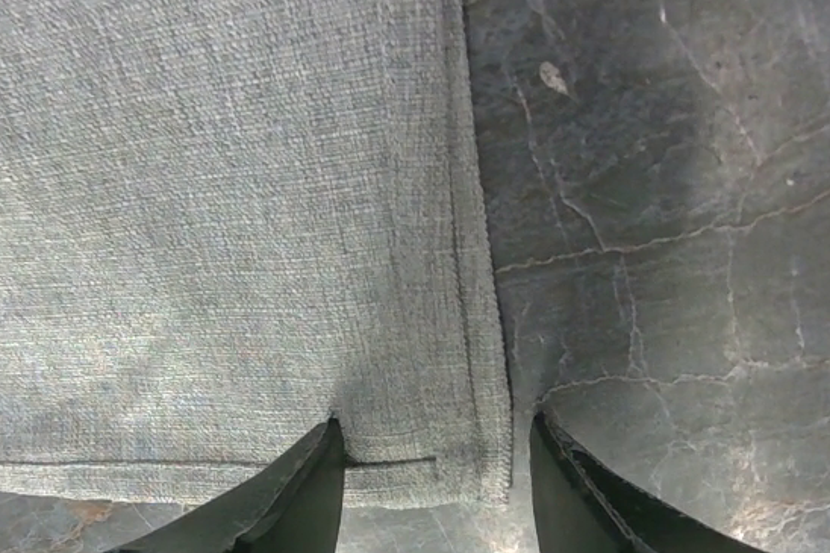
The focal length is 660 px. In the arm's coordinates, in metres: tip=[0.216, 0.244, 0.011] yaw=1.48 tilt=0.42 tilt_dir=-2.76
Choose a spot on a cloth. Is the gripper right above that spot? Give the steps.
Cloth: at (147, 246)
Spot straight below the gripper: (444, 419)
Offset right in the image ≈ -0.068 m
Offset up in the image ≈ 0.038 m
Image right, in the arm's axes = (cos(yaw), sin(yaw)) = (cos(1.48), sin(1.48)) = (0.091, 0.996)
Image up, in the arm's axes = (-sin(yaw), cos(yaw)) = (-0.996, 0.091)
Move = offset right × image right + offset up × image up = -0.068 × (0.091, 0.996) + 0.038 × (-0.996, 0.091) = (-0.044, -0.064) m
Target = tip + move = (0.216, 0.244) + (-0.044, -0.064) = (0.172, 0.180) m
Length of the move = √((-0.044)² + (-0.064)²) = 0.078 m
Lined up (within 0.02 m)? 0.078 ≥ 0.02, so no
